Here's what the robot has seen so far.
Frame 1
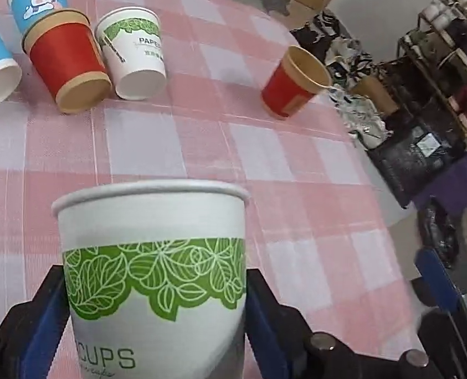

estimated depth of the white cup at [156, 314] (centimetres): 8.5
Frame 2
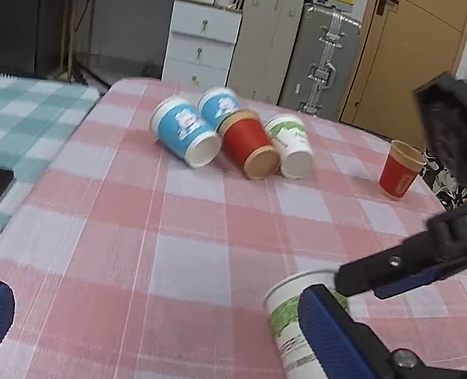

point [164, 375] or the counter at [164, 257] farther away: counter at [164, 257]
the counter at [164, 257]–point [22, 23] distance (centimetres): 190.2
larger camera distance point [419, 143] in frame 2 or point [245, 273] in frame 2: point [419, 143] in frame 2
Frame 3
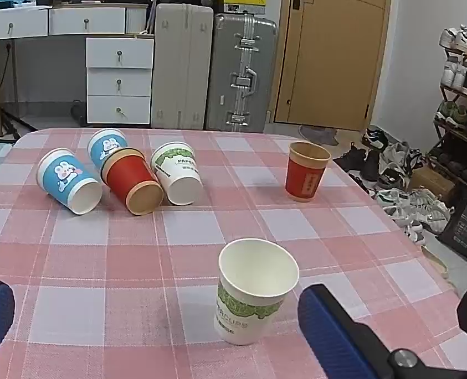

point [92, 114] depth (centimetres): 176.4
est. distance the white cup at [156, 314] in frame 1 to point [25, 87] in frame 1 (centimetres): 30.4
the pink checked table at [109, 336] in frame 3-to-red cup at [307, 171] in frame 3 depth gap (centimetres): 27.2
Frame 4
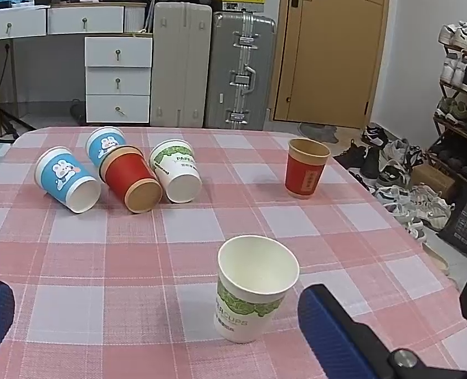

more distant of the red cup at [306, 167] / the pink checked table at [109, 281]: red cup
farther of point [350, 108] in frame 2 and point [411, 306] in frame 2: point [350, 108] in frame 2
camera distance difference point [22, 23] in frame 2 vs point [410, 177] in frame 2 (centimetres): 94.5
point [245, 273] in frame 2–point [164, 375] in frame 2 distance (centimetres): 13.8
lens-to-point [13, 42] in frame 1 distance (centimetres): 30.2
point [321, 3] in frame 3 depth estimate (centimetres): 230.9
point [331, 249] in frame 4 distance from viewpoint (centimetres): 47.9
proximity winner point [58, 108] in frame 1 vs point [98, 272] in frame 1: point [98, 272] in frame 1
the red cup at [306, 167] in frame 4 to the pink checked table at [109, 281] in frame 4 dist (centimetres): 35.9
